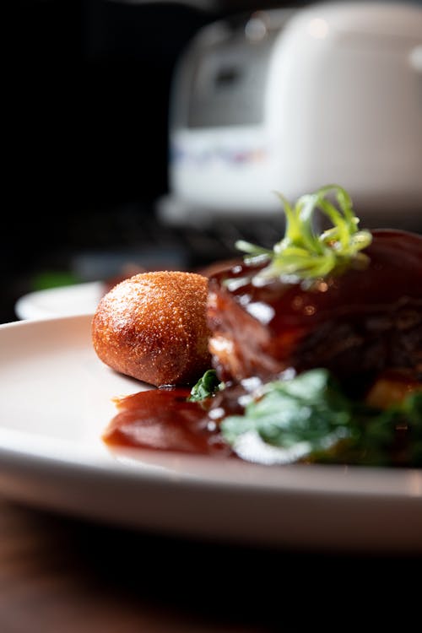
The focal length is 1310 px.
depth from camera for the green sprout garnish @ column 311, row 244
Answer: about 42.5 centimetres
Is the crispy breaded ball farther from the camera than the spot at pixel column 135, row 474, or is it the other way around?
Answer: the crispy breaded ball
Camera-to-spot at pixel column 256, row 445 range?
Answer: about 38.5 centimetres
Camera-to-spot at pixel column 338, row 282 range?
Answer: about 40.9 centimetres
